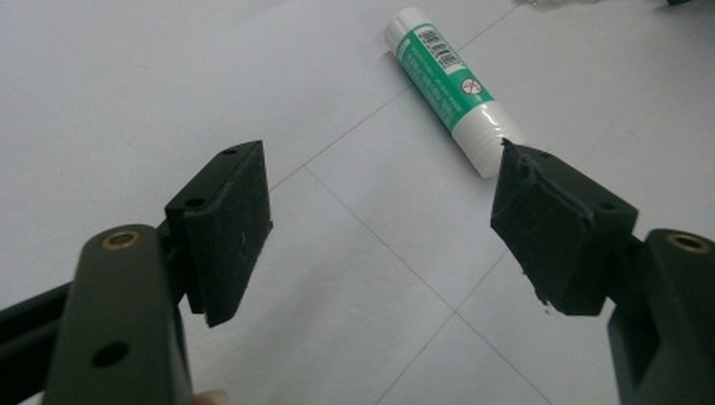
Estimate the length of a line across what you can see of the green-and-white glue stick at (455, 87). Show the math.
Real span ≈ 2.4 cm
Opposite edges: (431, 106), (474, 74)
Span in pixels = sqrt((474 - 431)^2 + (106 - 74)^2) = 54 px
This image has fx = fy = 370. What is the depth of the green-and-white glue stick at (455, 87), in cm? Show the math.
Distance = focal length * real span / span in pixels = 370 * 2.4 / 54 = 16.4 cm
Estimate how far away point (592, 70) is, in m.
0.216
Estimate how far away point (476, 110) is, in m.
0.164
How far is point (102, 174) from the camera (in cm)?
16.2
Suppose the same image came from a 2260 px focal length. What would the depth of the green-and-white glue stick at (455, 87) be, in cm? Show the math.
Distance = focal length * real span / span in pixels = 2260 * 2.4 / 54 = 100.4 cm
